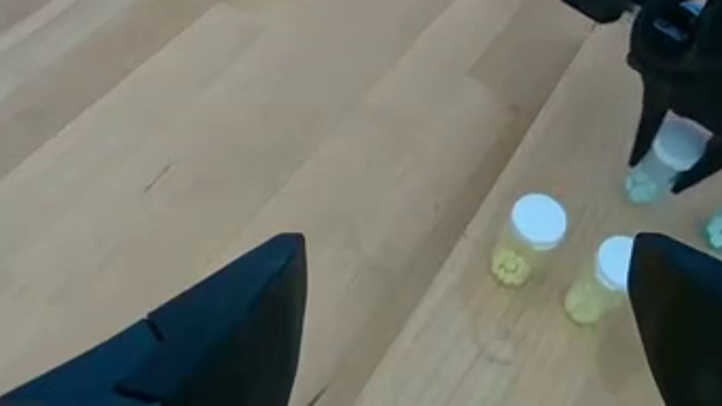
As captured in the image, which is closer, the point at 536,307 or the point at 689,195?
the point at 536,307

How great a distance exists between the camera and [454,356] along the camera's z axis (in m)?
0.357

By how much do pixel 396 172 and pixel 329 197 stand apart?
4.9 cm

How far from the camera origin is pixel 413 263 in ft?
1.408

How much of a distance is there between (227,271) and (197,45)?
0.441 meters

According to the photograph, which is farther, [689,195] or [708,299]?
[689,195]

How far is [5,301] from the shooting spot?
0.404 meters

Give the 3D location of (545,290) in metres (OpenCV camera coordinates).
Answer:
(0.102, 0.048, 0.377)

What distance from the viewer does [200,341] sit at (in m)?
0.071

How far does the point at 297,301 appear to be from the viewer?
0.101 m

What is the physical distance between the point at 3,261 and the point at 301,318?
0.371 metres

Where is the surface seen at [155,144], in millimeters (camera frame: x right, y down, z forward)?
(-135, -39, 459)

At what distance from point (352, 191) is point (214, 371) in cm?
38.1

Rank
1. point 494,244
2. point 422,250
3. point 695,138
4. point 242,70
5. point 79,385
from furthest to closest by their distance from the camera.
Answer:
1. point 242,70
2. point 422,250
3. point 494,244
4. point 695,138
5. point 79,385

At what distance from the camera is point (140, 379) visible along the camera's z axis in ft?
0.210

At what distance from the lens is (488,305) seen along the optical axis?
0.371m

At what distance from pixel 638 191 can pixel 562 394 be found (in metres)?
0.128

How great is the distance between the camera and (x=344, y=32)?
51.7cm

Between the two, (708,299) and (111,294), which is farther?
(111,294)

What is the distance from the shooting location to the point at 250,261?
0.313 feet

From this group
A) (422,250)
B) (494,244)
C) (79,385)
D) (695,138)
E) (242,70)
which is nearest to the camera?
(79,385)

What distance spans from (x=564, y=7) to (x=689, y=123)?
0.225 metres

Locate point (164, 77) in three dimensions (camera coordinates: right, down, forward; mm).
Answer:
(-138, -89, 487)
